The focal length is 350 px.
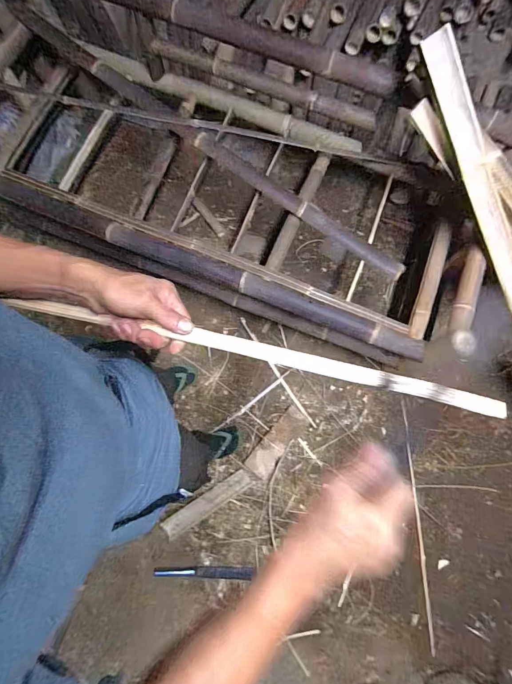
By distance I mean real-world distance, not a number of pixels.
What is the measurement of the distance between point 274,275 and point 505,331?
2.890 ft

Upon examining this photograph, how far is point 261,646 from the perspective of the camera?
1229mm

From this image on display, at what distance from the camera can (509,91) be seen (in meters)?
1.576

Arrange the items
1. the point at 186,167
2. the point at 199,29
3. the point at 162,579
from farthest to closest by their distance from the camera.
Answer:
the point at 186,167 → the point at 162,579 → the point at 199,29

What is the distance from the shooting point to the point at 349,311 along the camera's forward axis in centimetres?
112.2

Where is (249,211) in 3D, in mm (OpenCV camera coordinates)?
(-21, -475, 1284)

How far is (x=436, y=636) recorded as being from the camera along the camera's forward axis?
1.231 m

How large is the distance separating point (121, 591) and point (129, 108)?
5.410ft

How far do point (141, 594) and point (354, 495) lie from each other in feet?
4.186

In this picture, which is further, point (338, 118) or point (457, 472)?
point (457, 472)

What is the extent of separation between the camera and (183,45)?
1136mm

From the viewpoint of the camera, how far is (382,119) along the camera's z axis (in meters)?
1.101

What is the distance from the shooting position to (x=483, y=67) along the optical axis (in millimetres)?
1551

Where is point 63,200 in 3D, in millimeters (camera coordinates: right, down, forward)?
(-633, -466, 1170)

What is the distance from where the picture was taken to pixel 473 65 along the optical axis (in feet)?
5.125

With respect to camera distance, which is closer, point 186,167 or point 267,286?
point 267,286

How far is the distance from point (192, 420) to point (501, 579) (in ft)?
4.225

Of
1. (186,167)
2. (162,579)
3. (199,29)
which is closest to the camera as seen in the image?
(199,29)

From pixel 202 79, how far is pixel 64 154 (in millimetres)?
664

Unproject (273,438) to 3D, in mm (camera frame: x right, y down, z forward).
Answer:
(68, 374, 1325)

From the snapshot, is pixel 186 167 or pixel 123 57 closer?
pixel 123 57

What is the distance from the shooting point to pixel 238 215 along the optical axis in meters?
1.520

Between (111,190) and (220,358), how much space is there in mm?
902
